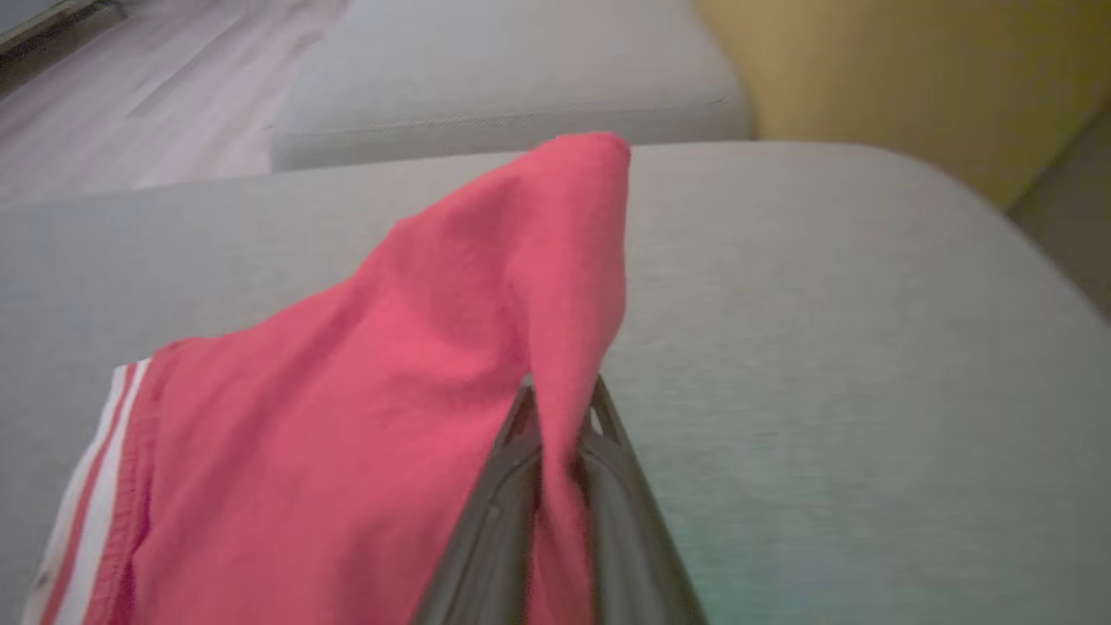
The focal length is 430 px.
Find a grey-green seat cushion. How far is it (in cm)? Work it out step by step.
Position in the image: (437, 76)
Opposite edges: (293, 87), (725, 57)
Size in pixels = √((725 − 293)² + (87 − 57)²) = 433 px
Physical size ≈ 49.6 cm
Depth = focal length × physical size / size in pixels = 430 × 49.6 / 433 = 49.3 cm
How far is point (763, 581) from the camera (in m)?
0.146
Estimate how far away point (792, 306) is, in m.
0.215
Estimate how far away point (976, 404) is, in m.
0.184
